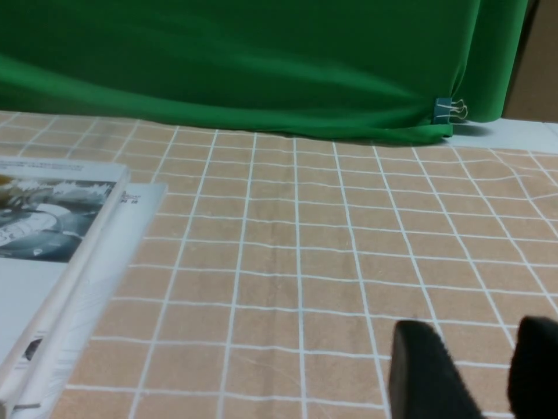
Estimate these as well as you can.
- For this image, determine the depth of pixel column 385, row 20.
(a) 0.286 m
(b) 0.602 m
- (b)
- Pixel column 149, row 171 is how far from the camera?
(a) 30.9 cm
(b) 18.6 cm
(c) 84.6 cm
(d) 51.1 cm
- (d)
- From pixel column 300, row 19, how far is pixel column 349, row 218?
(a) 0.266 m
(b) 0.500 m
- (a)
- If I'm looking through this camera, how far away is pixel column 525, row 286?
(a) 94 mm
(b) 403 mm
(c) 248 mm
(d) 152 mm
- (b)
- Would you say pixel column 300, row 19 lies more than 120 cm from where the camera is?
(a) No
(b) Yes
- (a)
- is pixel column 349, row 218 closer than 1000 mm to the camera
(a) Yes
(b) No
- (a)
